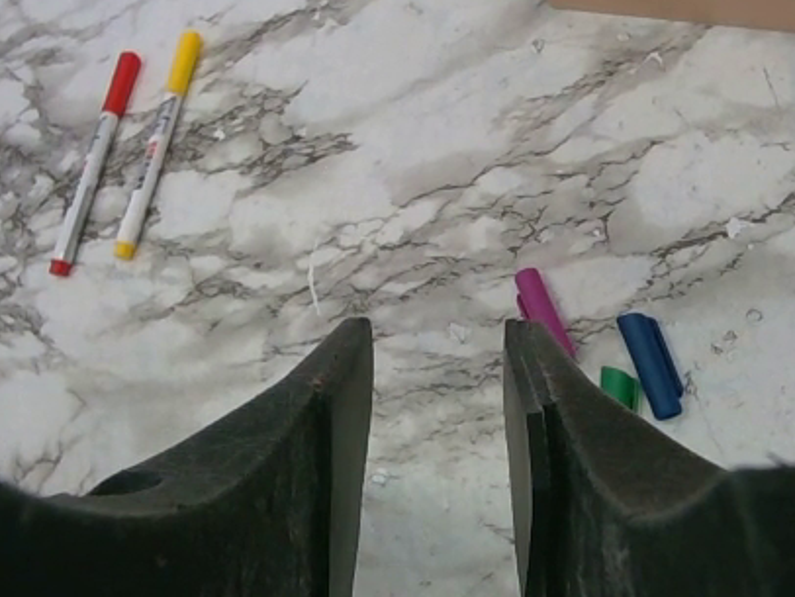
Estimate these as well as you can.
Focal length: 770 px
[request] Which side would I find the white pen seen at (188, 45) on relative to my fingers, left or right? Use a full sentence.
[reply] In this image, the white pen seen at (188, 45) sits on the gripper's left.
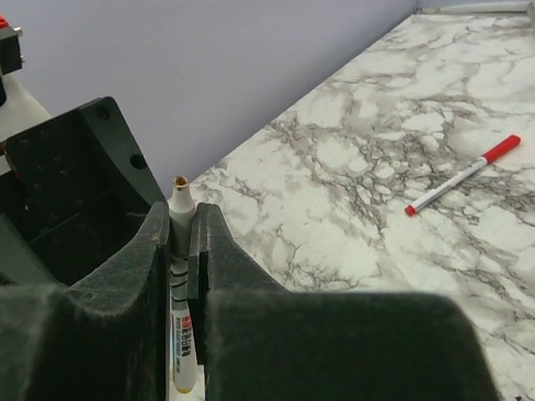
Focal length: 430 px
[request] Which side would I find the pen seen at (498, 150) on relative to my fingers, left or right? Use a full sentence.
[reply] In this image, the pen seen at (498, 150) sits on the gripper's right.
